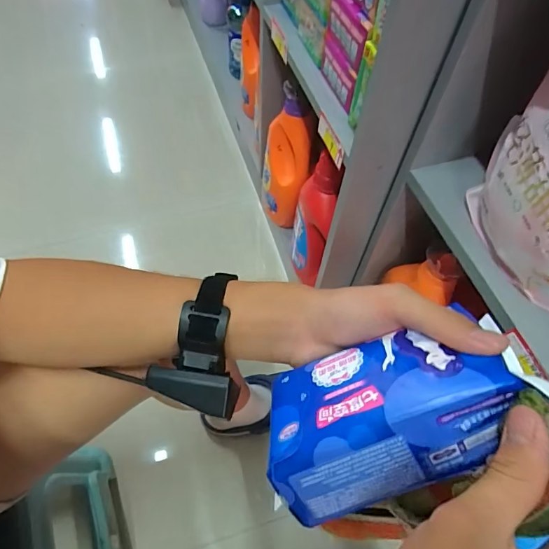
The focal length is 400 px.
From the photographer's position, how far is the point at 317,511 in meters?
0.230

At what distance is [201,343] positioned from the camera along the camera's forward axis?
0.292 meters

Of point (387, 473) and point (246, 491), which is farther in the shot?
point (246, 491)

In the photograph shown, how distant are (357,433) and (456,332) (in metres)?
0.081

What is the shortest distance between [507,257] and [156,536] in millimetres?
749

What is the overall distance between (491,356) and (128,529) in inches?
30.23

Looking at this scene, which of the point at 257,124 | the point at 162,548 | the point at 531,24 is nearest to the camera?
the point at 531,24

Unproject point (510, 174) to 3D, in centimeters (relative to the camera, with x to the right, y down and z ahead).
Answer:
(22.2, -9.3, 39.4)

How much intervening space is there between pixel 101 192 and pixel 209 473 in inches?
67.89

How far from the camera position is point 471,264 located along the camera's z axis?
1.585ft

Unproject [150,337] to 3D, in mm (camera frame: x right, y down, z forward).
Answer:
(-93, 48, 289)

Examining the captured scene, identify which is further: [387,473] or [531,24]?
[531,24]

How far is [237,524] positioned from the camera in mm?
732

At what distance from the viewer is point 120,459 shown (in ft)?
2.568

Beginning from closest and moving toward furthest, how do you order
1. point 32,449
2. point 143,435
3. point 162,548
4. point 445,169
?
point 32,449
point 445,169
point 162,548
point 143,435

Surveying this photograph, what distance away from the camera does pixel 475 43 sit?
40.1cm

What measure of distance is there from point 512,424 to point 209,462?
726 mm

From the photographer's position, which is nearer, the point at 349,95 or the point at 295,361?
the point at 295,361

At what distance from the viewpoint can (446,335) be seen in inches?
9.28

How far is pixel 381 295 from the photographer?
26.0 cm

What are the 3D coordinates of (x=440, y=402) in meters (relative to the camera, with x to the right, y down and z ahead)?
(0.085, 0.067, 0.207)

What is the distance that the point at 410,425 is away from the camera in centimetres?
20.9
